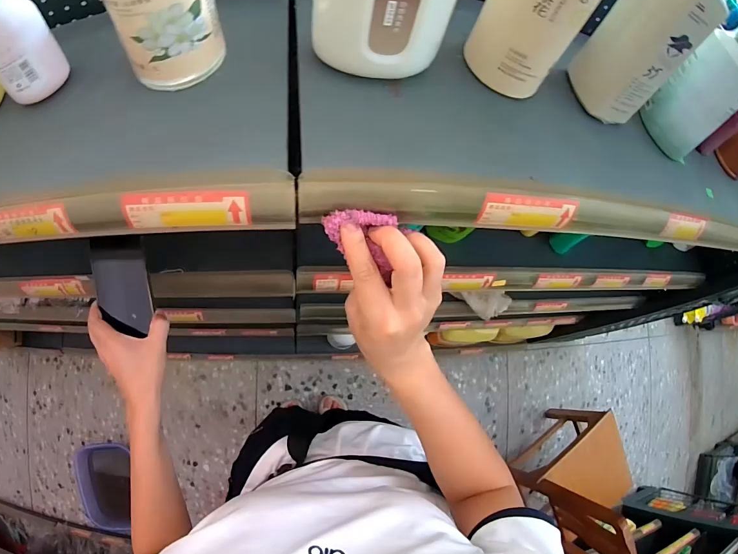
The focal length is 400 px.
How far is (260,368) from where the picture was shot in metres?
1.393

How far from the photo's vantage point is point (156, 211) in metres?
0.248

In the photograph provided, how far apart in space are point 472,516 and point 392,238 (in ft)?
1.034

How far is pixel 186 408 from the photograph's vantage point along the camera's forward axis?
1293 millimetres

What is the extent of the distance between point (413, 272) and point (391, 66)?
15.9cm

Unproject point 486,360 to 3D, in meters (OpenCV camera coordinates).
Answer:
(0.501, 0.337, 1.587)

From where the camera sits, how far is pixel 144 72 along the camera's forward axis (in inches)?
9.91

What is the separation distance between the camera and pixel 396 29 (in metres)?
0.243

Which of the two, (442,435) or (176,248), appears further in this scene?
(176,248)

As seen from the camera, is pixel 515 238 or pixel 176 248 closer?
pixel 176 248

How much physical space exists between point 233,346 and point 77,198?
102.6cm

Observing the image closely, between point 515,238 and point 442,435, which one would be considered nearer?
point 442,435

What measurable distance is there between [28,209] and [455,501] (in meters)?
0.491

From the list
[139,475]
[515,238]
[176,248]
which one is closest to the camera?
[139,475]

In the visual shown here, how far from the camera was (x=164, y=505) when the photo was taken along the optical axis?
351 mm

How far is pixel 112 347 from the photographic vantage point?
368 millimetres

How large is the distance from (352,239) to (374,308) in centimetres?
5.1

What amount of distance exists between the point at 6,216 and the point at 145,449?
11.42 inches

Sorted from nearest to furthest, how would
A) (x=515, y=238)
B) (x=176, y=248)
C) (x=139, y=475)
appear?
(x=139, y=475), (x=176, y=248), (x=515, y=238)

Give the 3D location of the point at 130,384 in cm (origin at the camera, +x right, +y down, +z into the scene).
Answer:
(-25.8, 11.9, 36.6)

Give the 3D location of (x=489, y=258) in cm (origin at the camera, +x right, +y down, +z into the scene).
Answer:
(17.0, -2.6, 54.1)

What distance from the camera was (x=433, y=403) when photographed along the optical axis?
1.158 ft

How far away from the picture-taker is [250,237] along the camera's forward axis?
0.480m
